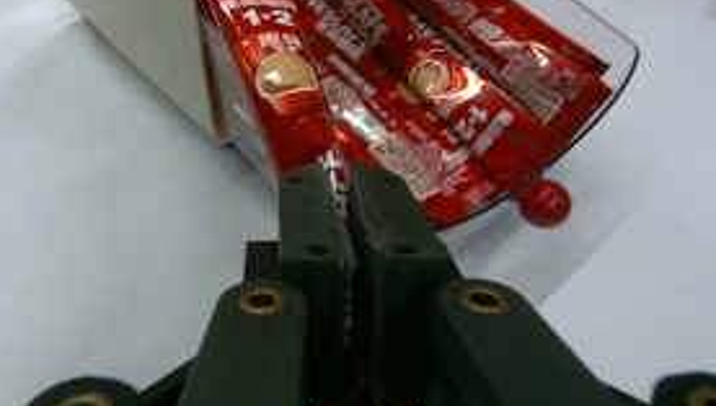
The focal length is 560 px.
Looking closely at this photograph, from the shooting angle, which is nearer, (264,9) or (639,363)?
(264,9)

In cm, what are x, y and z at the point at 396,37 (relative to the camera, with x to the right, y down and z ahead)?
(1.4, -6.2, 20.9)

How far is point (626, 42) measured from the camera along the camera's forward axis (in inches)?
8.30

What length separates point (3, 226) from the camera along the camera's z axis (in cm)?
22.0

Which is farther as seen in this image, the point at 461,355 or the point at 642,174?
the point at 642,174

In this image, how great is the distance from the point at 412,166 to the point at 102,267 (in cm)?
12.7

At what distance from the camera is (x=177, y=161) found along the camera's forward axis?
246 mm

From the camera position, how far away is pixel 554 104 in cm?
21.0

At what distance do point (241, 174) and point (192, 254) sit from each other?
4.4 centimetres

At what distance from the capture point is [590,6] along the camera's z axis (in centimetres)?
33.2

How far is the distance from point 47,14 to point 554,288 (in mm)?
306

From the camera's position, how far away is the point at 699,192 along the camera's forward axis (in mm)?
254

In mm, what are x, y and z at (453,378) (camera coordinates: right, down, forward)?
(11, 20, 68)

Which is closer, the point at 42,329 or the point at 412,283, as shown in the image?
the point at 412,283

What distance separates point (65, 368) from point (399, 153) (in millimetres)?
137

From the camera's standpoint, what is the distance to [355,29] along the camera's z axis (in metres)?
0.221

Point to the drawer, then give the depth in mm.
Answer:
(624, 55), 210 mm

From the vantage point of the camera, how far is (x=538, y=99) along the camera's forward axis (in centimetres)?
21.2
